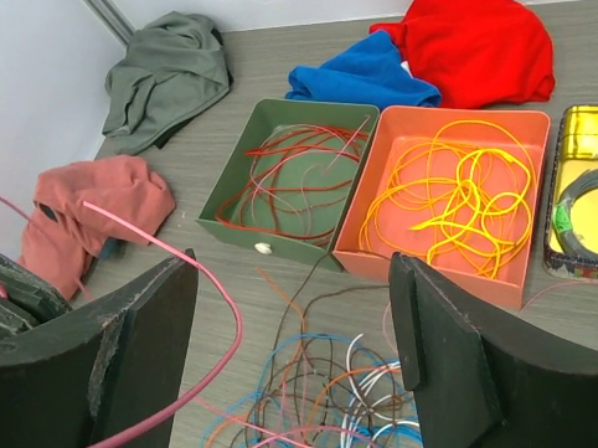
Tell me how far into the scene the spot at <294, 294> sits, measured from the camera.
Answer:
I'd estimate 56.9 cm.
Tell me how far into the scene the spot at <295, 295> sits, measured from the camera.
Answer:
I'd estimate 56.8 cm.
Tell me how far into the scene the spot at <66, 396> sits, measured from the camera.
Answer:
I'd estimate 7.0 cm.
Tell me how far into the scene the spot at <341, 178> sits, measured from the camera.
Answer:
I'd estimate 62.0 cm.
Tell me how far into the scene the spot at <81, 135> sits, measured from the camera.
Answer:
I'd estimate 88.3 cm.
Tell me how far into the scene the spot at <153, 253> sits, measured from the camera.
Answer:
I'd estimate 68.5 cm.
